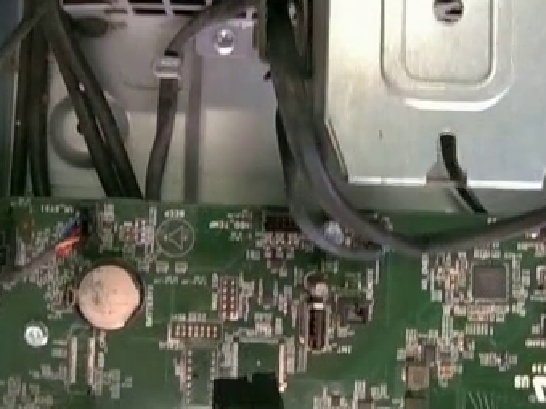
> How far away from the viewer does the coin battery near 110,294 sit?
20 cm
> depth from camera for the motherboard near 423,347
22 cm
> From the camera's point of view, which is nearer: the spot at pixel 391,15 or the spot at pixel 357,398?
The spot at pixel 391,15
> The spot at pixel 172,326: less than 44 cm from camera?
Yep
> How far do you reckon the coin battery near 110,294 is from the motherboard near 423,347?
10 cm
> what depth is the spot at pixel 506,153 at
13 cm
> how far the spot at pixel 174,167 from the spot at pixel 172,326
5 cm
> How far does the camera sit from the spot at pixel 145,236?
21 cm
